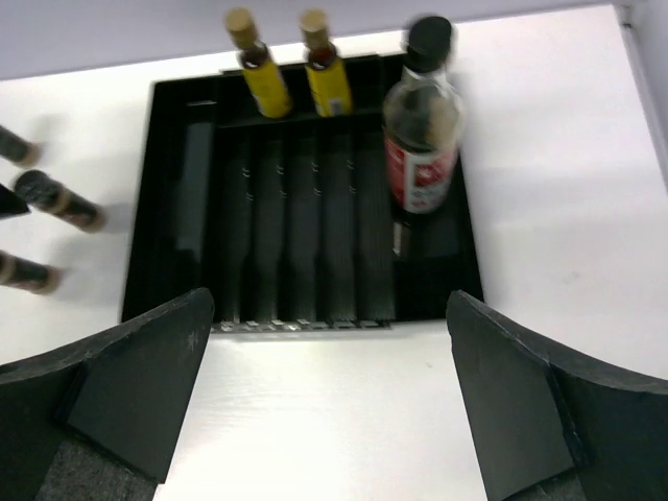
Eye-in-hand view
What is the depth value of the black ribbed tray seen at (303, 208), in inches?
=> 19.8 inches, roughly.
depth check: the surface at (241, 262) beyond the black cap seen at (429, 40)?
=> Yes
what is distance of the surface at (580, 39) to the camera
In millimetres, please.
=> Depth: 527 millimetres.
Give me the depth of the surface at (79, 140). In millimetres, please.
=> Estimated at 581 millimetres.
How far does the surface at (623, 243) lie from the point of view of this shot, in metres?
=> Close to 0.447 metres.
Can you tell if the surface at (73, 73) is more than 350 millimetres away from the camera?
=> Yes
